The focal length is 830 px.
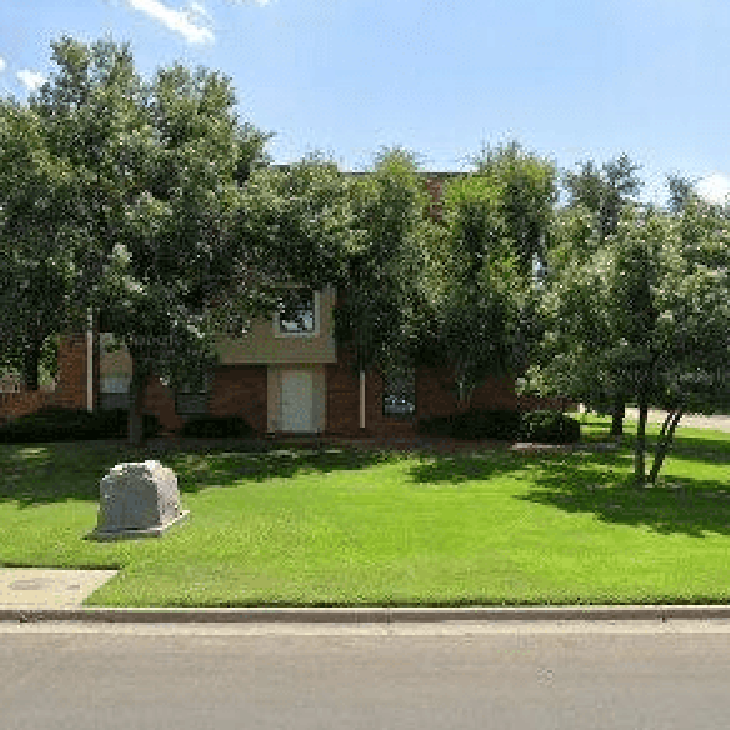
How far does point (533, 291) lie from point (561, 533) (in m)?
10.5

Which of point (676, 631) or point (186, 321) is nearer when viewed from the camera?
point (676, 631)

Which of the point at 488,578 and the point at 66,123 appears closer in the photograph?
the point at 488,578

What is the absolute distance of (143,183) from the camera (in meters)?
20.0

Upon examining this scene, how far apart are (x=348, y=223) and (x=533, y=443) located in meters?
8.51

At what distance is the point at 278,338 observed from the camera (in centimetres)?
2743

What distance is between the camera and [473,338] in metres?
22.8

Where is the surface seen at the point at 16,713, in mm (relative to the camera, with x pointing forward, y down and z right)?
(5905, 2509, -2507)

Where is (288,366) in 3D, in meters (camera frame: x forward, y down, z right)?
(27.87, 0.06, -2.56)

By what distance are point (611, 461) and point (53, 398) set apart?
1830 cm

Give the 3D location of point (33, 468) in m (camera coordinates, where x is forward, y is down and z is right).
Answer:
(19.57, 2.46, -7.83)

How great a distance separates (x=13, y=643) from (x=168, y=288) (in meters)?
12.2

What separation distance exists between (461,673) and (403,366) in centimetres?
1808

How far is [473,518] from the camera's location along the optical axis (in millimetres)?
13430

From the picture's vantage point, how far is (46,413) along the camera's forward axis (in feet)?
85.4

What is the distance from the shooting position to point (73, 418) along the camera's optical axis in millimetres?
25841

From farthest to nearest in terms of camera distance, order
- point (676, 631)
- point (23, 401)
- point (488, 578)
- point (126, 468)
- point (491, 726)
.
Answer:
point (23, 401) > point (126, 468) > point (488, 578) > point (676, 631) > point (491, 726)

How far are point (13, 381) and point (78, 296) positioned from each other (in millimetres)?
13090

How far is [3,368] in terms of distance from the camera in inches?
765

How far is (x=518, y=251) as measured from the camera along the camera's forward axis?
2427cm

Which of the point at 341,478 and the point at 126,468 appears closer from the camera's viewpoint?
the point at 126,468

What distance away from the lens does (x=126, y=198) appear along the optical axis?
19654mm

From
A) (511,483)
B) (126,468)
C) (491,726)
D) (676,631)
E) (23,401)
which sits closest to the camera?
(491,726)
